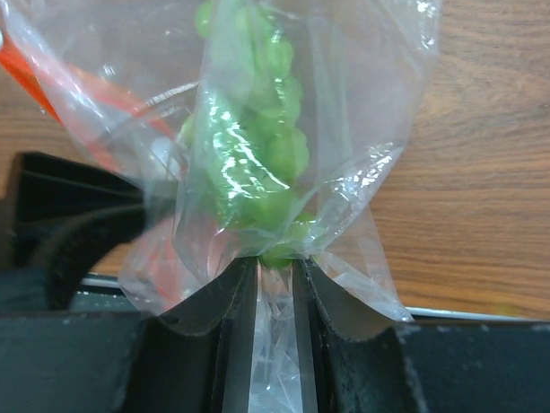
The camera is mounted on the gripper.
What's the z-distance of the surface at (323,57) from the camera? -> approx. 0.183m
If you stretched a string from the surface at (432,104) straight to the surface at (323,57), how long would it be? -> approx. 0.067m
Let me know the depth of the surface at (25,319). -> approx. 0.034m
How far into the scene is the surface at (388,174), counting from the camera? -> approx. 0.223m
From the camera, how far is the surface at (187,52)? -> approx. 0.194m
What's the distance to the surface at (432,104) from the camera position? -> approx. 0.196m
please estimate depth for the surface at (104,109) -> approx. 0.202m
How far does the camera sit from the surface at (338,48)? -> approx. 0.182m
